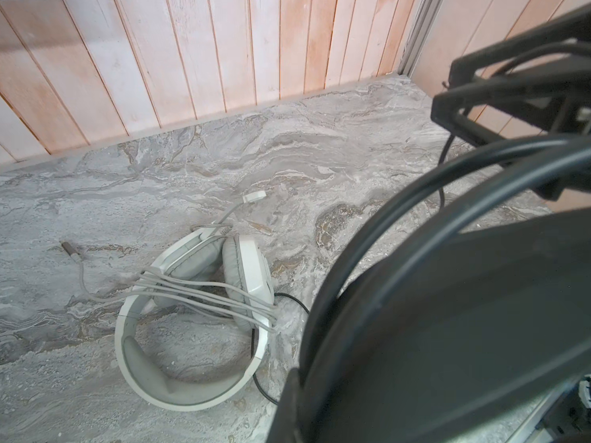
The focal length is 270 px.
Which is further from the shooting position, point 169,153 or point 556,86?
point 169,153

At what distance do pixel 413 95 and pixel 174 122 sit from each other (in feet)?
2.028

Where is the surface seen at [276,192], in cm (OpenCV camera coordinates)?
(-3.5, -5.0, 51.5)

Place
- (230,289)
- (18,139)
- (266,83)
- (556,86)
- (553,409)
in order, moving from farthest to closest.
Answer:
(266,83) → (18,139) → (553,409) → (230,289) → (556,86)

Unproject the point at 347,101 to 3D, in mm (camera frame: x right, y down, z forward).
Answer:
(136, -287, 689)

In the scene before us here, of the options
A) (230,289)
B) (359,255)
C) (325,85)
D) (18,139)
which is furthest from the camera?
(325,85)

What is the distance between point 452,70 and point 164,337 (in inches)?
16.48

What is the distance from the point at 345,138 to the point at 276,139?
6.26 inches

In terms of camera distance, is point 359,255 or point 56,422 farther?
point 56,422

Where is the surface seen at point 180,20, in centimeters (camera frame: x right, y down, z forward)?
(-20.0, -32.9, 49.1)

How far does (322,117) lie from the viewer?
0.645 metres

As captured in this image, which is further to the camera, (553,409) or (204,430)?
(553,409)

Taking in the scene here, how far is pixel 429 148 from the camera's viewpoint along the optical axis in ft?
2.049

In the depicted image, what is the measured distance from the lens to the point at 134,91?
535 mm

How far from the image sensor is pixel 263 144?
57.9 centimetres

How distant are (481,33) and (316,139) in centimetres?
47.1

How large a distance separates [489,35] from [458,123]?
0.682 metres

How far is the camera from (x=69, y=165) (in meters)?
0.505

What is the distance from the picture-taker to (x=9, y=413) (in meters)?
0.316

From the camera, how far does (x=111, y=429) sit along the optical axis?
31.5cm

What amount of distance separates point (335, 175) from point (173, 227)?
0.315m

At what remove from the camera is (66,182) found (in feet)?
1.596

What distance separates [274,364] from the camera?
14.25 inches
